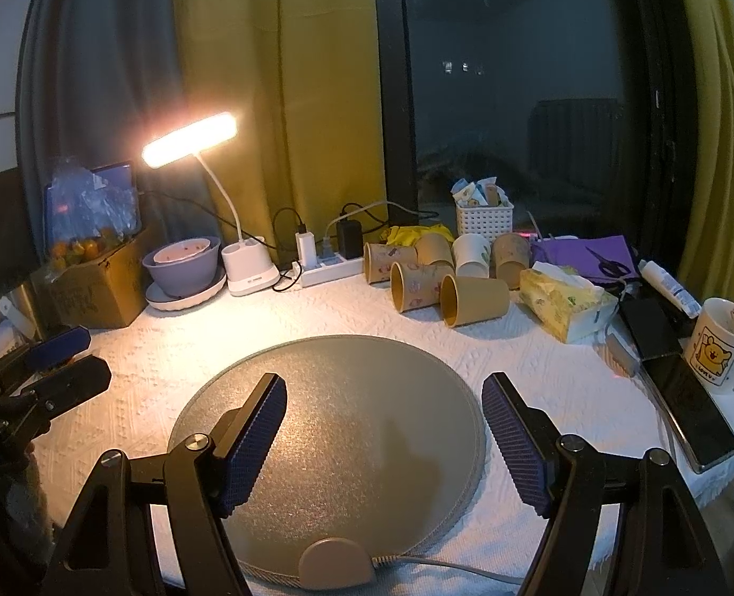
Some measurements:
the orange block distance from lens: Can't see any orange block.
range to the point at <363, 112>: 20 in.
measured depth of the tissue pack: 14 in.
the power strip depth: 23 in.
